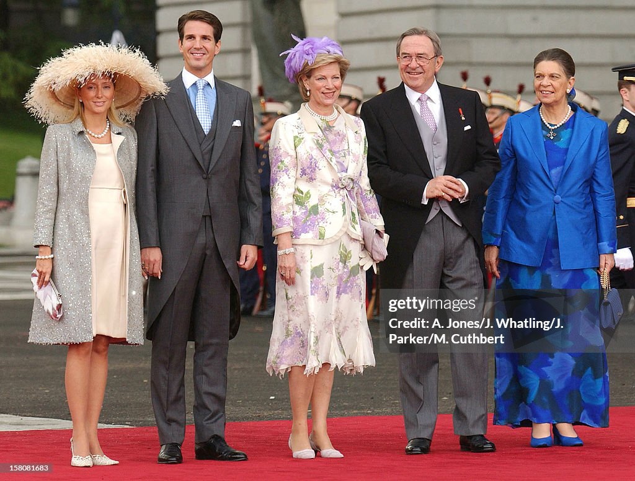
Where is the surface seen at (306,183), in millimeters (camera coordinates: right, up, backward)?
(-56, 278, -14445)

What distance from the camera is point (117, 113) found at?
46.8ft

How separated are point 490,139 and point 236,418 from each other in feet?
11.3

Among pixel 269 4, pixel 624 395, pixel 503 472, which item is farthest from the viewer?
pixel 269 4

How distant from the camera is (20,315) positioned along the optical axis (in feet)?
104

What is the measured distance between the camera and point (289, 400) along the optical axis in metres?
19.5

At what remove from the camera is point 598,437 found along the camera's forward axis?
15531 mm

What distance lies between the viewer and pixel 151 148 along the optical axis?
14.1 meters

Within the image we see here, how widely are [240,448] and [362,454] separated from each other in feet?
2.55

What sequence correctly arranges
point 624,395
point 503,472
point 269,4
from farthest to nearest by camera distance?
point 269,4, point 624,395, point 503,472

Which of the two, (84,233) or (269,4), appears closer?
(84,233)

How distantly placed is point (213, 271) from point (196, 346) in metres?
0.44

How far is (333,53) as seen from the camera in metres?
14.6

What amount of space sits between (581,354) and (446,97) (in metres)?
1.49

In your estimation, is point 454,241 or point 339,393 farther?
point 339,393

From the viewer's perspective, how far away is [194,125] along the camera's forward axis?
14.3m

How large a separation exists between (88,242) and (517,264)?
8.35 ft

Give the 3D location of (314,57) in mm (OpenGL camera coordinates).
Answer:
(-17, 889, -14453)

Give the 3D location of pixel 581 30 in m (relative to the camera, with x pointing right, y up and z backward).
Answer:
(3.67, 2.92, -41.44)

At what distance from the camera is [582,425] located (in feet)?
51.4

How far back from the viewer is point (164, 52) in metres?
49.7

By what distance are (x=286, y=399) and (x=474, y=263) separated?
483cm
